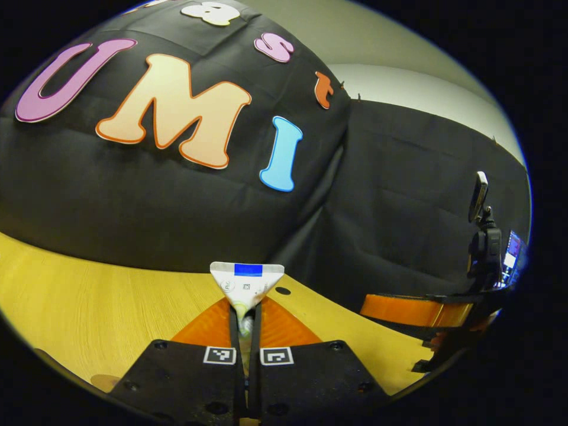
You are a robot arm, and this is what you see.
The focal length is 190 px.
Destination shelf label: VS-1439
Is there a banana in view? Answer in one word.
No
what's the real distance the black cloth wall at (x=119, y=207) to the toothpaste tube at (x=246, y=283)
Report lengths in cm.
39.7 cm
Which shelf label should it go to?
Shelf VS-1439
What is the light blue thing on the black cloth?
It is a cutout of the letter I.
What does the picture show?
A fisheye view shows a gripper holding a small whitish object with a blue patch above a wooden surface, with colorful letters on black cloth behind.
